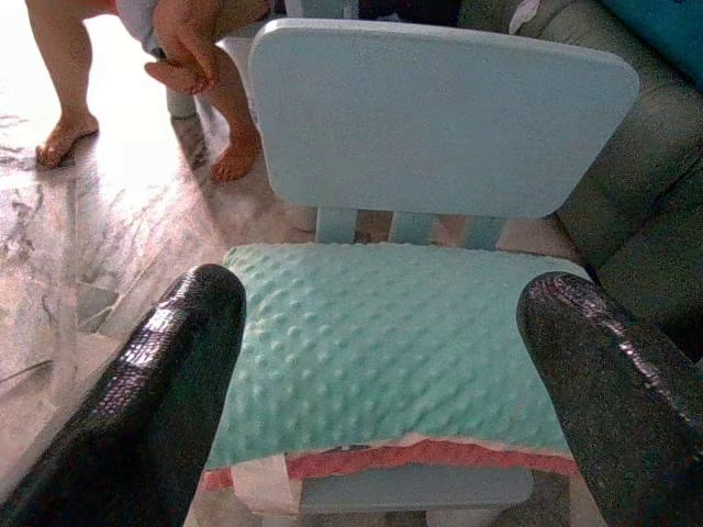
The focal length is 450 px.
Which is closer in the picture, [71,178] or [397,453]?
[397,453]

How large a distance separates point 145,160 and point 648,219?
1.207 m

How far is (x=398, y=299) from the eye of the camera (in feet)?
1.424

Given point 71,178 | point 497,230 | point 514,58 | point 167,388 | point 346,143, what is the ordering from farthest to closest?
1. point 71,178
2. point 497,230
3. point 346,143
4. point 514,58
5. point 167,388

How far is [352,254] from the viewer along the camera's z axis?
18.91 inches

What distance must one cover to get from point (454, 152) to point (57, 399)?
80.6 cm

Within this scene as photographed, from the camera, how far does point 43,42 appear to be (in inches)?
39.07

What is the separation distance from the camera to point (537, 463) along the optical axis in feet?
1.546

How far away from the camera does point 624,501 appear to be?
7.0 cm

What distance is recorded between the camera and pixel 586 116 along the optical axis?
0.445 m

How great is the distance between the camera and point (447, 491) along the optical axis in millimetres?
491

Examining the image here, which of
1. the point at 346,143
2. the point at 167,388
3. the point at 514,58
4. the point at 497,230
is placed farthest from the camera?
the point at 497,230

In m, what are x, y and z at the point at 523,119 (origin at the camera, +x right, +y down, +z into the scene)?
(0.165, -0.140, 0.443)

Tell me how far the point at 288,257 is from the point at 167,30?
67.2 cm

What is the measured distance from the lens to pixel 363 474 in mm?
483

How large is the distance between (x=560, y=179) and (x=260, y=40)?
343mm

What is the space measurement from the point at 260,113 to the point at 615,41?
888 millimetres

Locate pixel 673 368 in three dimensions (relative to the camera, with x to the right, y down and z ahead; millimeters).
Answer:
(46, 15, 64)

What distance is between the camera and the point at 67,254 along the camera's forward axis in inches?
39.16

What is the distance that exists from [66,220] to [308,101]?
0.899 meters

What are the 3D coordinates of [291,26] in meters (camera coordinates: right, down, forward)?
(-0.055, -0.200, 0.382)

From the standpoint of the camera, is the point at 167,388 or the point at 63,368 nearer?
the point at 167,388

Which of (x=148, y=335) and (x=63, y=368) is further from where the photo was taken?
(x=63, y=368)
